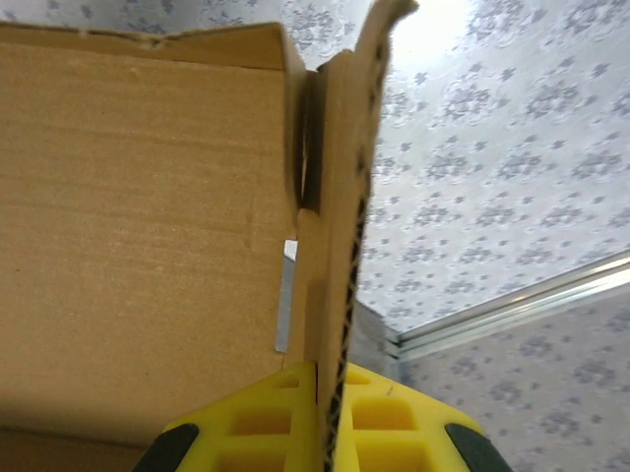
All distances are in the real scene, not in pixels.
What's the spatial distance between point (554, 180) and point (318, 385)?

About 51.4 cm

From where this photo was taken, how far away is point (450, 318)?

About 72.8 cm

Estimate, in the real 3D scene, the distance from point (450, 318) to point (488, 114).

About 42.4 cm

Give me the depth of point (488, 114).

About 42.7 cm

Is point (554, 180) less than 30 cm from the camera?

No

In this picture, how far from the camera is point (318, 385)?

About 7.7 cm

